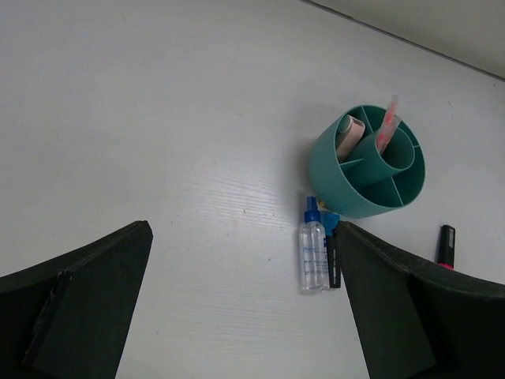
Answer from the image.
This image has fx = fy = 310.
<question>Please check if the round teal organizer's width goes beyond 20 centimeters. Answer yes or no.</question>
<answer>No.</answer>
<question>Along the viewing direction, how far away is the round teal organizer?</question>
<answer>~44.1 centimeters.</answer>
